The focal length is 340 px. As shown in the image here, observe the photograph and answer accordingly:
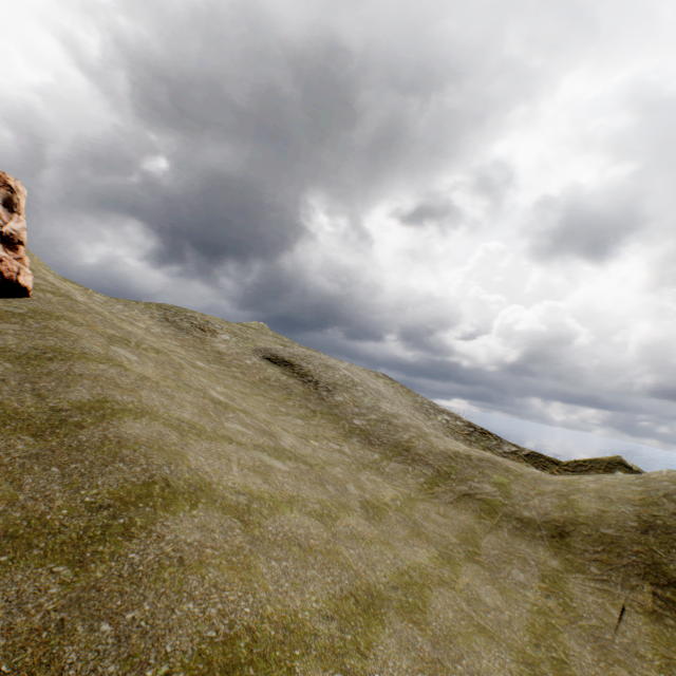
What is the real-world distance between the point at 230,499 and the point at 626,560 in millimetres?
15950

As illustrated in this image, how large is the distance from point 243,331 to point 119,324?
34967 mm

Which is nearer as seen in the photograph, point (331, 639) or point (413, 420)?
point (331, 639)

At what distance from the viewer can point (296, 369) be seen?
107 ft

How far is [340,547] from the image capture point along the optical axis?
8.83 meters

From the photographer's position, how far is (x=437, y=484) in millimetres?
18562

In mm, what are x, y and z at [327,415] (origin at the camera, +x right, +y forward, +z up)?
(-724, 24375, -5599)

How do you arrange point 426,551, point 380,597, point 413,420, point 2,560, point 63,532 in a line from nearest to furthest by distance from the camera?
point 2,560 → point 63,532 → point 380,597 → point 426,551 → point 413,420

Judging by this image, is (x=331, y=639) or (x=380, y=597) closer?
(x=331, y=639)

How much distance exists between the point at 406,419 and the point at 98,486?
24.3m

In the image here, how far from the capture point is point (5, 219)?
14578mm

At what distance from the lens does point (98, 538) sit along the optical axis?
209 inches

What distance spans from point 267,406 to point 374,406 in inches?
415

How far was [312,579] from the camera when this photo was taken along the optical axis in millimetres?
6930

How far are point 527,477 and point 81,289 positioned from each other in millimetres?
40553

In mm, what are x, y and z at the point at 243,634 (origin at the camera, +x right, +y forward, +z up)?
(-1357, 4852, -4253)

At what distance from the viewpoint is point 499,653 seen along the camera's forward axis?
26.9 feet

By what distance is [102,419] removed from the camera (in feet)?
25.5

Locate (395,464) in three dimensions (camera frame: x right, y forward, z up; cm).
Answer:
(339, 1992, -744)

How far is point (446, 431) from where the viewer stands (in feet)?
133

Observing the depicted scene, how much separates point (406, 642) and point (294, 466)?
6719 millimetres

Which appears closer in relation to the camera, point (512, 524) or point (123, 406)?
point (123, 406)

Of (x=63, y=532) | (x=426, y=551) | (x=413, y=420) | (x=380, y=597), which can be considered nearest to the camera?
(x=63, y=532)
